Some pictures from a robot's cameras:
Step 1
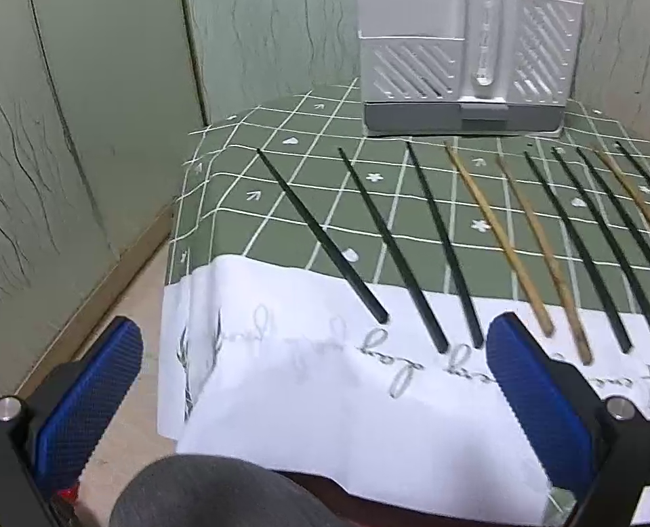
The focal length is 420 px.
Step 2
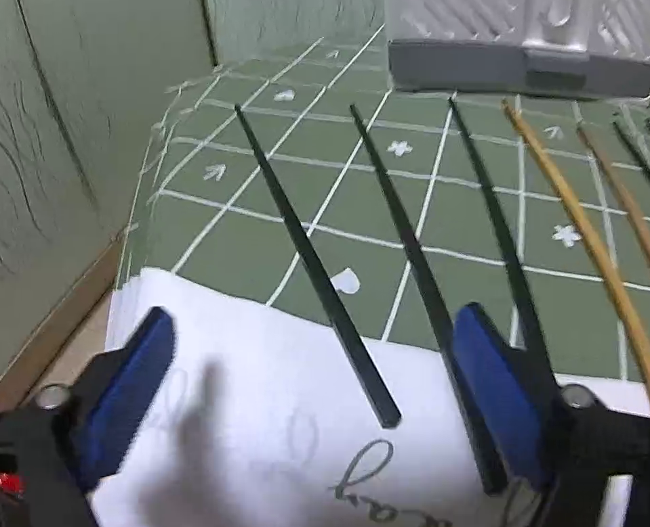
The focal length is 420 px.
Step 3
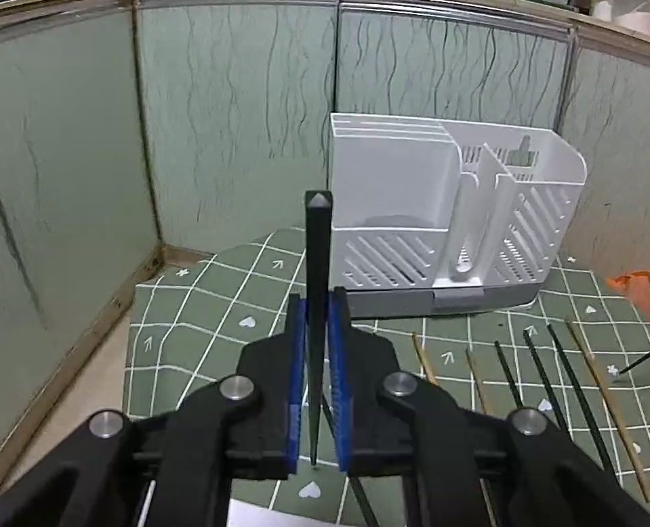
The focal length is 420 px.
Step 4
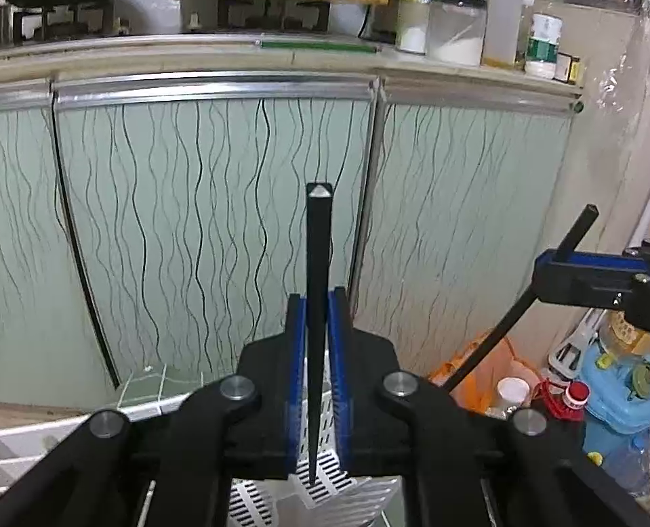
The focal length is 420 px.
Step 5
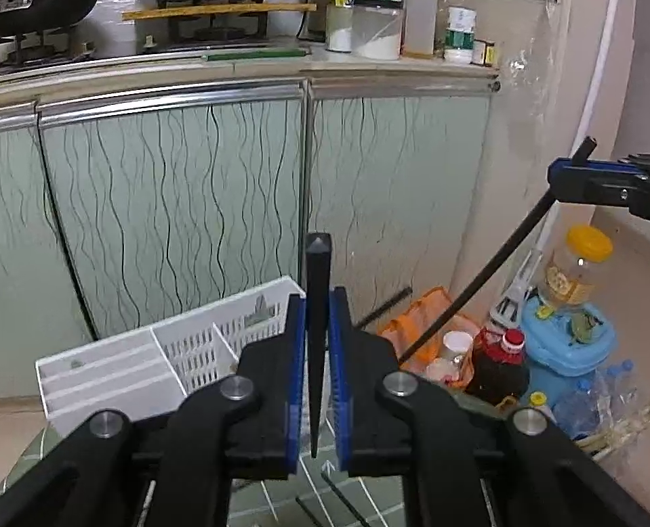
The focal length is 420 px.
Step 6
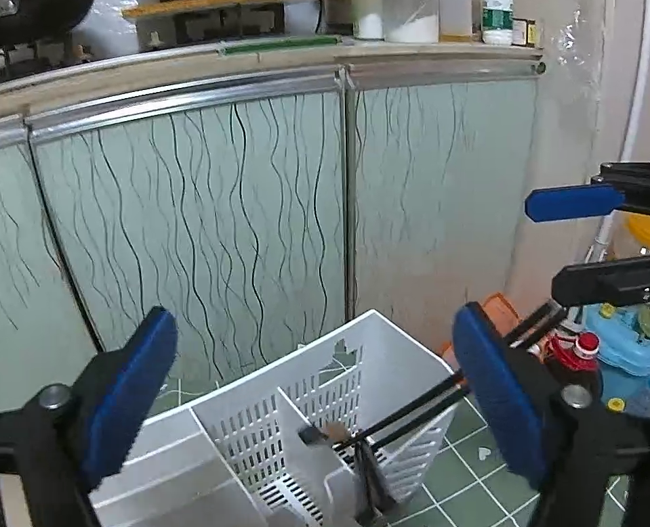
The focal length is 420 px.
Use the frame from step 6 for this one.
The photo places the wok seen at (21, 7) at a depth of 45.0 centimeters.
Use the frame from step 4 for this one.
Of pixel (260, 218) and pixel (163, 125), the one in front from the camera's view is pixel (163, 125).
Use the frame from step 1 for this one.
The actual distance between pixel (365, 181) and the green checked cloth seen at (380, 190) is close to 1.9 centimeters.
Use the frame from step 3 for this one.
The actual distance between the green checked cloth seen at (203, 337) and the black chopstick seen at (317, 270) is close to 29.9 centimeters.
